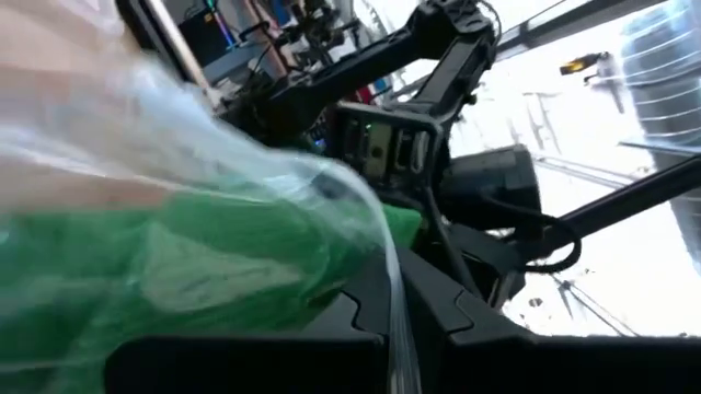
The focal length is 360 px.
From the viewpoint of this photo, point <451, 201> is 0.257 meters away.
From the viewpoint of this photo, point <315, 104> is 0.498 meters away.
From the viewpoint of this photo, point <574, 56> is 3.072 meters away.
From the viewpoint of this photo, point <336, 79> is 0.486 meters away.
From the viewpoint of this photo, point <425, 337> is 0.068 meters away.
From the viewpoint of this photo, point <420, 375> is 0.075 meters away.
